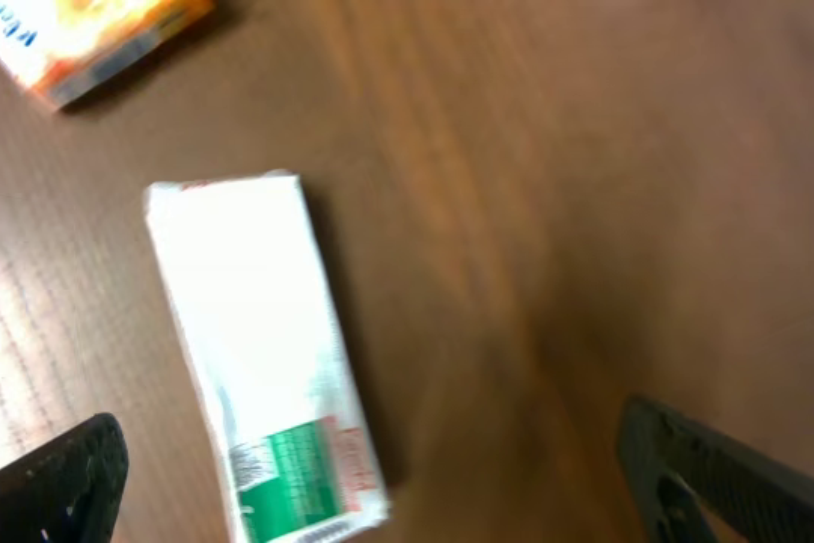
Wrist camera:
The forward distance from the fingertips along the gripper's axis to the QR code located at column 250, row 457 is 0.046 metres.
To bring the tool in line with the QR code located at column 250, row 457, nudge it left.
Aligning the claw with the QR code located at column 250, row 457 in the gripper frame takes 0.035 metres to the left and 0.050 metres down.
